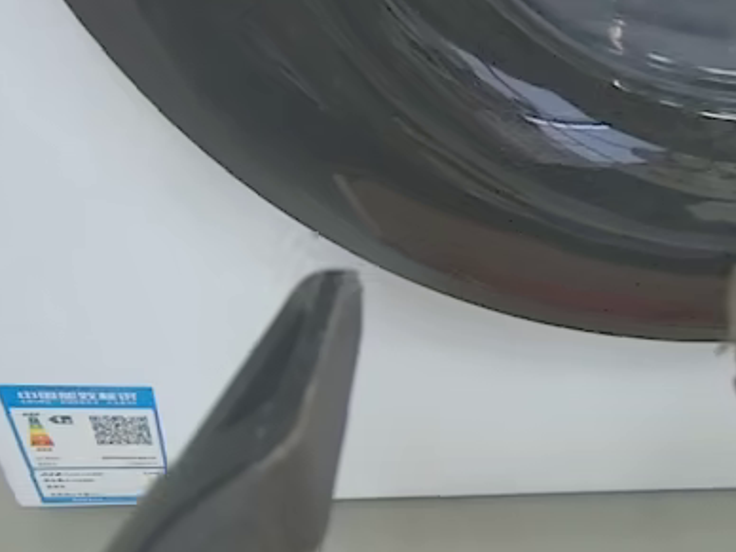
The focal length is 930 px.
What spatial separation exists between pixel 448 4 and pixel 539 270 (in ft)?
0.347

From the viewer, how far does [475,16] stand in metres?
0.284

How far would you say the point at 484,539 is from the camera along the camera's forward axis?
53.1 centimetres

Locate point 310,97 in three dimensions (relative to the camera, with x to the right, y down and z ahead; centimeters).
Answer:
(-1.8, -5.5, 28.8)

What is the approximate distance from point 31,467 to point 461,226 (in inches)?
10.91

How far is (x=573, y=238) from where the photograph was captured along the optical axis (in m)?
0.325

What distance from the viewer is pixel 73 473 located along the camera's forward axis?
500 mm

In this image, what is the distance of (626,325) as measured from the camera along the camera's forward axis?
13.82 inches

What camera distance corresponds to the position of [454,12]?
28.2 centimetres

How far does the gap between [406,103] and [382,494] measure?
11.42 inches

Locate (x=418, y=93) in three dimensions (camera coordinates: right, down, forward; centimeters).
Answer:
(1.5, -5.7, 29.1)

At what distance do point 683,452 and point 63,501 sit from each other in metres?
0.322

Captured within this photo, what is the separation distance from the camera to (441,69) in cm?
28.9

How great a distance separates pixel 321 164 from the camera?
0.304 meters

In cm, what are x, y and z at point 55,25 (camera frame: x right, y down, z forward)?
(-9.4, -7.7, 29.9)

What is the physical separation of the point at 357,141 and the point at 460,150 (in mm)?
34

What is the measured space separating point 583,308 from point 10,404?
0.861ft

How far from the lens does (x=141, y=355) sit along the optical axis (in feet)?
1.395
